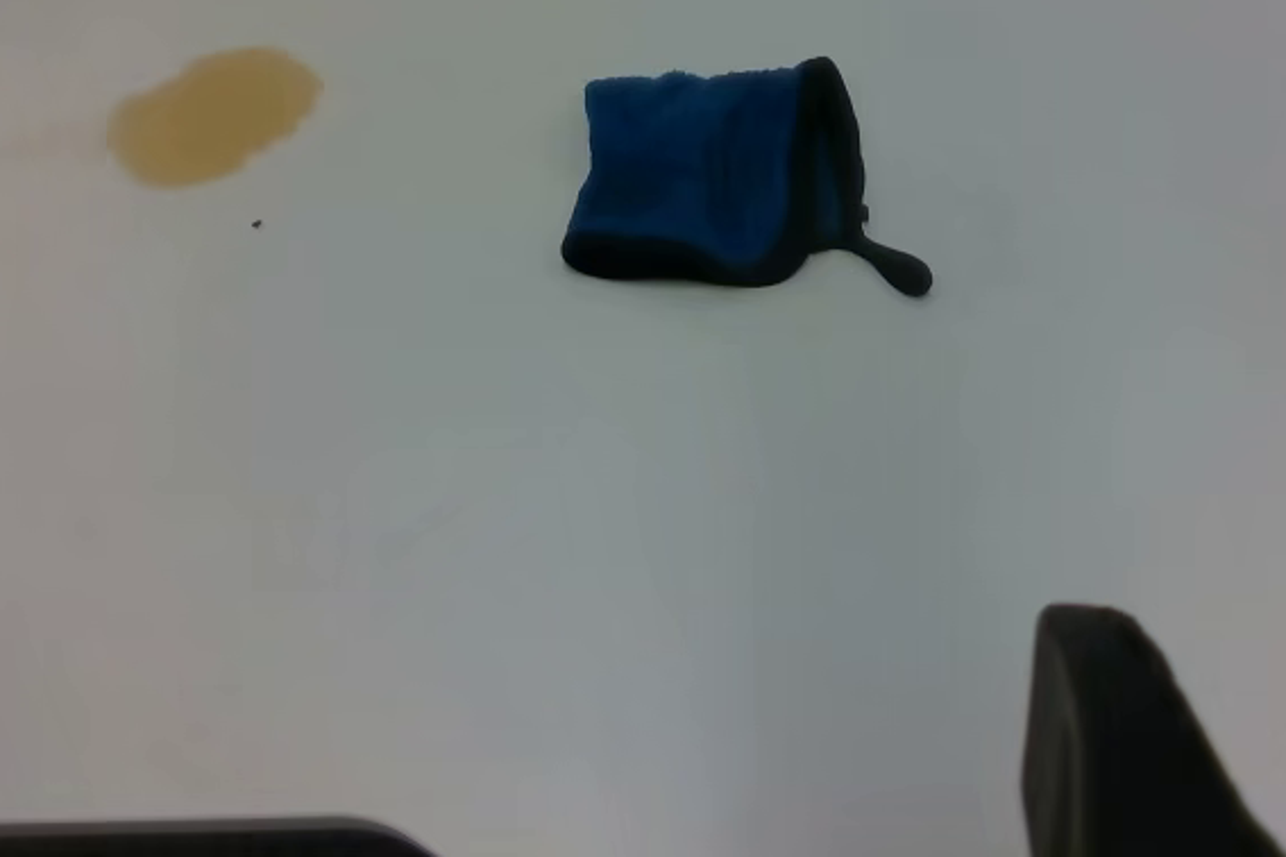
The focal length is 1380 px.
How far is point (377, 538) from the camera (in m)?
0.505
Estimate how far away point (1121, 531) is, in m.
0.500
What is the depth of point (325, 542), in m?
0.505
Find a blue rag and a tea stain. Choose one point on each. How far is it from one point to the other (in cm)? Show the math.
Blue rag: at (713, 175), depth ~ 57.6 cm
Tea stain: at (214, 114), depth ~ 62.0 cm
Difference in the image plane ~ 22.4 cm
Depth difference = 62.0 - 57.6 = 4.4 cm
Straight-line distance = sqrt(difference in the image plane**2 + depth difference**2) = sqrt(22.4**2 + 4.4**2) = 22.8 cm
